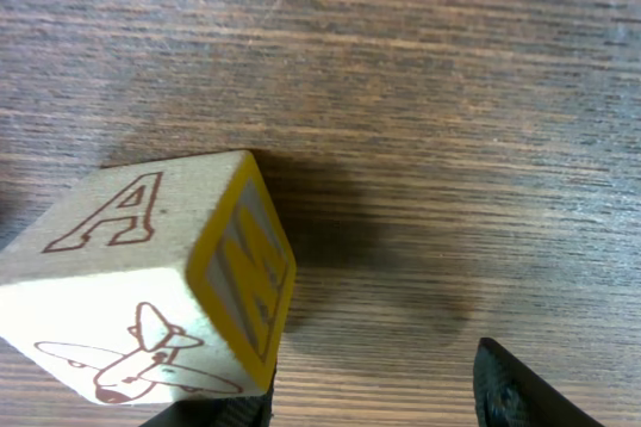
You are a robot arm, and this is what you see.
> To center the cube at (147, 273) on the gripper's axis, what sideways and vertical motion is required, in cm?
left 2.6 cm, up 4.6 cm
